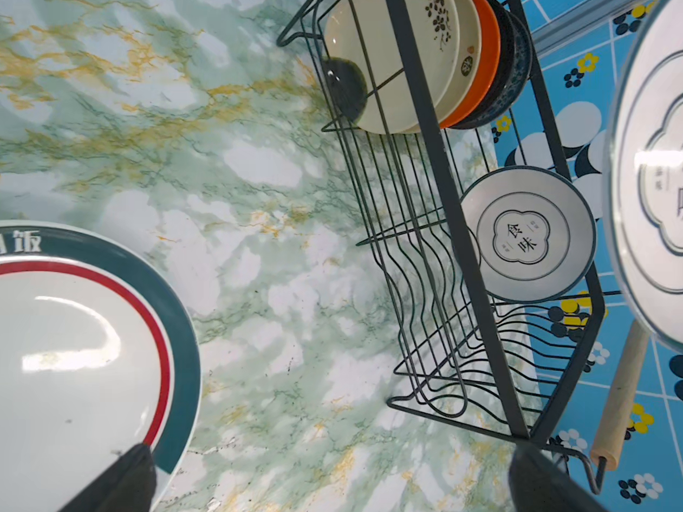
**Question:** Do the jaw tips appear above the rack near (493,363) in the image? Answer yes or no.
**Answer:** No.

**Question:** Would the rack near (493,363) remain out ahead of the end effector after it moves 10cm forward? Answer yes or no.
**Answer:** Yes.

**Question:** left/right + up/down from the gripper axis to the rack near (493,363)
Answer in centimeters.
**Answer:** 13.3cm to the right / 11.1cm down.

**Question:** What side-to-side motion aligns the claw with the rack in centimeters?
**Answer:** 13.3cm to the right.

